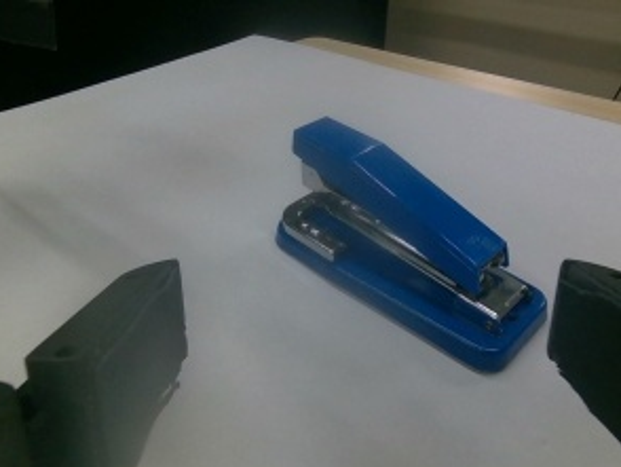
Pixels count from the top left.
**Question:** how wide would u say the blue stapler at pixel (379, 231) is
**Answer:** about 5.9 cm

